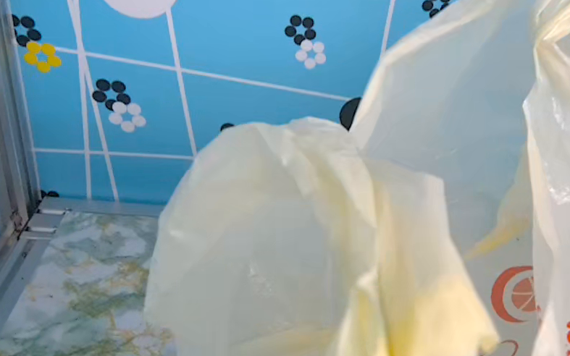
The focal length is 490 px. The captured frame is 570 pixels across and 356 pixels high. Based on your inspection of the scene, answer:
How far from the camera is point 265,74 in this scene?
2.058 ft

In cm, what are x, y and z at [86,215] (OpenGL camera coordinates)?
(-24.9, -3.9, -70.7)

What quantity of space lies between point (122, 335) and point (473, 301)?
1.841 ft

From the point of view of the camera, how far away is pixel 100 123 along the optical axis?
2.220ft

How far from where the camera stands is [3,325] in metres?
0.60

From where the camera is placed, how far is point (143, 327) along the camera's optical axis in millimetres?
598

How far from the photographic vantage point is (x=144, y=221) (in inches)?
27.84

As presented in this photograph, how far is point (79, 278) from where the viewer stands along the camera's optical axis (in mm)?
638

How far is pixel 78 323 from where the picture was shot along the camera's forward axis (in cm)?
59.9

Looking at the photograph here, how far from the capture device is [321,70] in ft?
2.04

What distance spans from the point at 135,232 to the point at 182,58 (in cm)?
22.2

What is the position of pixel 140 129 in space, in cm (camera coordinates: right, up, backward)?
(-18.3, 6.5, -68.2)

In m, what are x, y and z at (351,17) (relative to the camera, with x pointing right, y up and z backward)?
(0.084, 0.186, -0.575)

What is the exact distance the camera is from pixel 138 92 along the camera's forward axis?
648 millimetres
